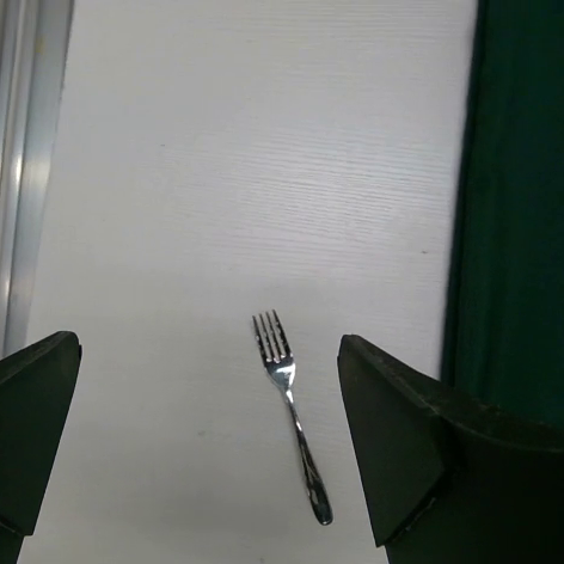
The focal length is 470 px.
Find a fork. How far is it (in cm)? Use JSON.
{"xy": [277, 359], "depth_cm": 35.7}
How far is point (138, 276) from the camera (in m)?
0.375
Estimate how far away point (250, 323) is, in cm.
36.2
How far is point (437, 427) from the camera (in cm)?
7.8
